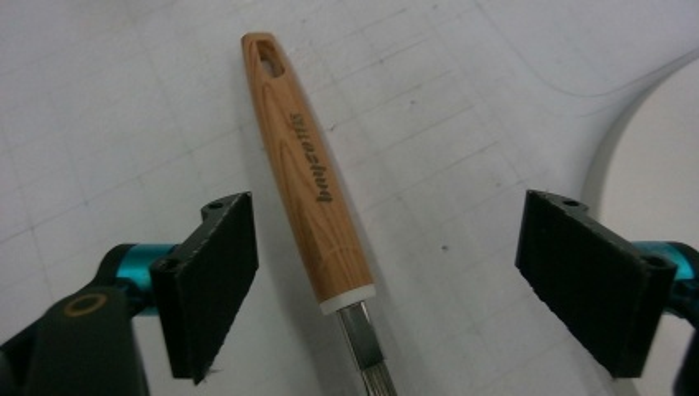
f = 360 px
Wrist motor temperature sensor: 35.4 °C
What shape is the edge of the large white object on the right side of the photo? Curved, like part of a circle
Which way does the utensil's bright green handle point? The handle is not green but brown with a wood-grain look, and its end with the hole points toward the top left of the photo.
From where the camera sits, does pixel [658, 165] lie nearer than pixel [676, 47]? (yes/no) yes
Nearer to camera: pixel [459, 155], or the whisk at [309, 177]? the whisk at [309, 177]
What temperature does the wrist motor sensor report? 35.4 °C
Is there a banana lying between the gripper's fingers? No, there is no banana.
